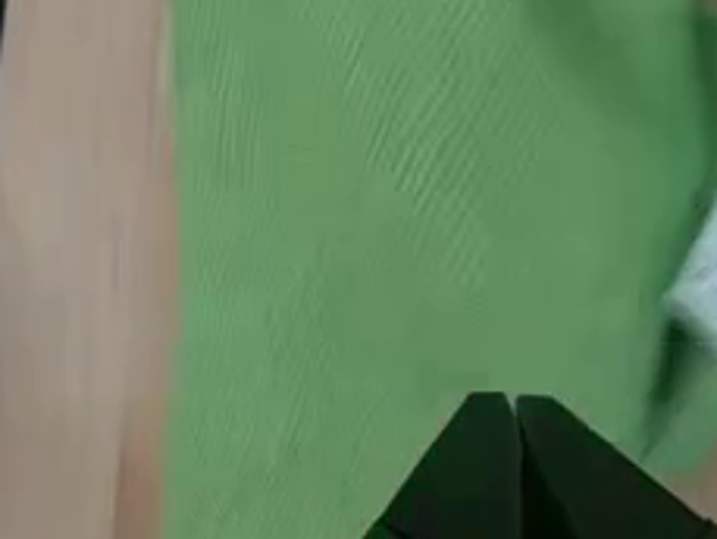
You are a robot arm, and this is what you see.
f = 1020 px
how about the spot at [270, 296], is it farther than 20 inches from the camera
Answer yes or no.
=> No
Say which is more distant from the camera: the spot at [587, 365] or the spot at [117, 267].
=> Between the spot at [587, 365] and the spot at [117, 267], the more distant from the lens is the spot at [117, 267].
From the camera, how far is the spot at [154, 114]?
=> The spot at [154, 114] lies at roughly 9.6 inches from the camera.
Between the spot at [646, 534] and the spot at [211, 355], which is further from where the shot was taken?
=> Measured from the camera, the farther of the spot at [211, 355] and the spot at [646, 534] is the spot at [211, 355].
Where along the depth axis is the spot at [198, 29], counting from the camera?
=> The image puts the spot at [198, 29] at a depth of 7.9 inches.
